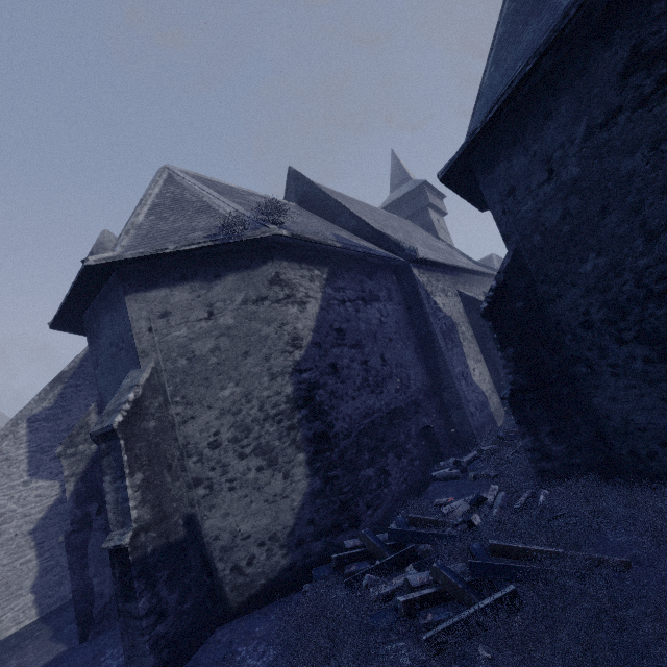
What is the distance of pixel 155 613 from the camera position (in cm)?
532

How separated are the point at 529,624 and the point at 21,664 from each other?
1022 cm

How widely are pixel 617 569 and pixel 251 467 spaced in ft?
19.2

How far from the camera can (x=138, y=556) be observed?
17.7 feet

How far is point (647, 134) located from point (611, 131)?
491 millimetres

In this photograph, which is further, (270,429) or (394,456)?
(394,456)

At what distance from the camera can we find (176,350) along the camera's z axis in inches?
276

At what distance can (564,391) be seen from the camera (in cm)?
653

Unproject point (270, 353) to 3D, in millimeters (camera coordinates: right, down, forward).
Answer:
(-1376, 443, 7277)

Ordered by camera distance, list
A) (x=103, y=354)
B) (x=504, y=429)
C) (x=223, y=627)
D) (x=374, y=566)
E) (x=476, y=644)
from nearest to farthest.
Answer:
(x=476, y=644) < (x=374, y=566) < (x=223, y=627) < (x=103, y=354) < (x=504, y=429)

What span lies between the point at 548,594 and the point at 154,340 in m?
7.61

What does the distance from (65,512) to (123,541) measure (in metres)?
7.54

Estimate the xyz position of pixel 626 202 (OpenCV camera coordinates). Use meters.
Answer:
(4.20, -1.87, 4.78)

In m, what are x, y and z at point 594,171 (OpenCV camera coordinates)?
(3.97, -2.46, 5.07)

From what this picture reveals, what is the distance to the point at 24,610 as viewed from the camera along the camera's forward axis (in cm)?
912

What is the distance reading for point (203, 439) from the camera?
6746 mm

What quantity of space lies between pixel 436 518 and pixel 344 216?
36.8ft

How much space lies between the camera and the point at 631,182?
4660mm

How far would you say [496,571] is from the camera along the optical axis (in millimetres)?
4484

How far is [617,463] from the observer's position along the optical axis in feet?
20.0

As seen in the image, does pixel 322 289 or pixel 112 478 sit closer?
pixel 112 478

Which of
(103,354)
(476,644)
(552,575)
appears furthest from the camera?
(103,354)
